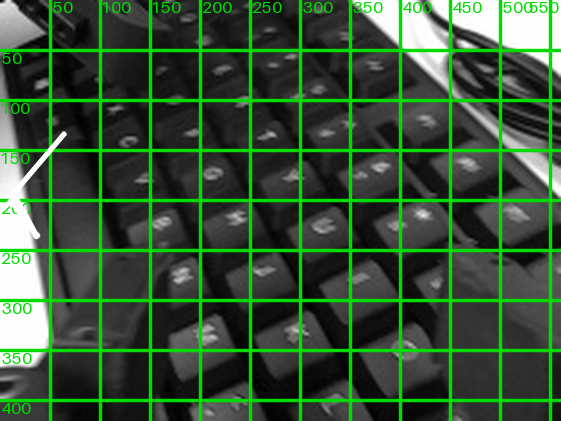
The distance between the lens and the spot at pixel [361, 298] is 133 millimeters.
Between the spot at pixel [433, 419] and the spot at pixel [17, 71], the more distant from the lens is the spot at pixel [17, 71].
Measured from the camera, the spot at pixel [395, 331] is 128 millimeters away.
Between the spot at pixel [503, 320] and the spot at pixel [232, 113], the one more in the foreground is the spot at pixel [503, 320].
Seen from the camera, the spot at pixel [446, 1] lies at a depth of 236 millimeters.
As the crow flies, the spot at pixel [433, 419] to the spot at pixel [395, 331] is 21 millimeters.
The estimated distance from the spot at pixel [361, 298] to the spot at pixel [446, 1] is 152 millimeters.
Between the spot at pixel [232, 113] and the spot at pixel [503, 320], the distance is 121 millimeters.
